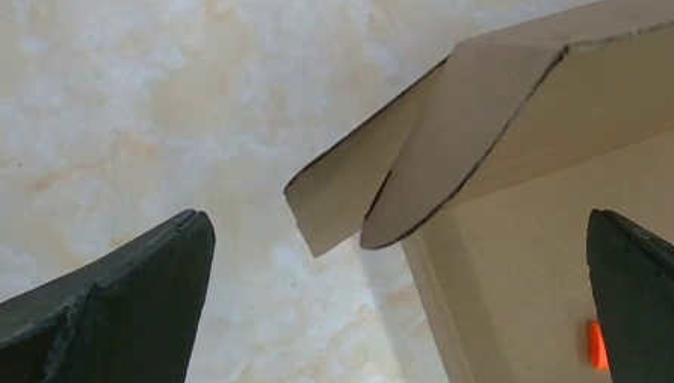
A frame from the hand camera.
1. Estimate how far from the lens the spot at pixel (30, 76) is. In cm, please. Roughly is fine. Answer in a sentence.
From the lens, the spot at pixel (30, 76) is about 40 centimetres away.
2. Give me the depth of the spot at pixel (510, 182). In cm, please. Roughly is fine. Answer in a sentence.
The spot at pixel (510, 182) has a depth from the camera of 37 centimetres.
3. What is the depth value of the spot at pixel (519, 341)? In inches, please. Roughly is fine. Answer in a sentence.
From the viewpoint of this photo, the spot at pixel (519, 341) is 15 inches away.
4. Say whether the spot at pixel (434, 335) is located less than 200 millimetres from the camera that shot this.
No
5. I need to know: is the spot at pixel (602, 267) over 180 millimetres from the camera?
No
